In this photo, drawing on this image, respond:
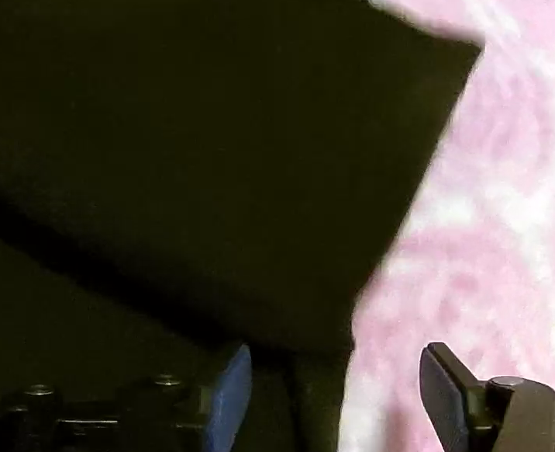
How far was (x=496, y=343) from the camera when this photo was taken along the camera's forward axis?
0.202m

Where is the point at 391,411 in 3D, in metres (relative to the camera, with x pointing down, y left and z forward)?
(0.059, -0.035, 0.172)

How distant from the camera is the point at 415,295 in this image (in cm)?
20.4

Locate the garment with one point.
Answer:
[89,84]

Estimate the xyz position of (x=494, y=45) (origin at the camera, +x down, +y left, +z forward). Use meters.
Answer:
(-0.103, -0.122, 0.299)

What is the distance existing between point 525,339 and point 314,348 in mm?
98

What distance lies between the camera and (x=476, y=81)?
0.276 meters

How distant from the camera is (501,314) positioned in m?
0.209

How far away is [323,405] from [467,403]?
70mm

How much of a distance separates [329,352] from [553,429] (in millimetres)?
90

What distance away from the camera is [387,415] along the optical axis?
17.2 cm

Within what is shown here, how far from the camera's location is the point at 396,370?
6.99 inches

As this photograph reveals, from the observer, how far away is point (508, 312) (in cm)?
21.0

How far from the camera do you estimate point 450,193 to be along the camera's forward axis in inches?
9.19
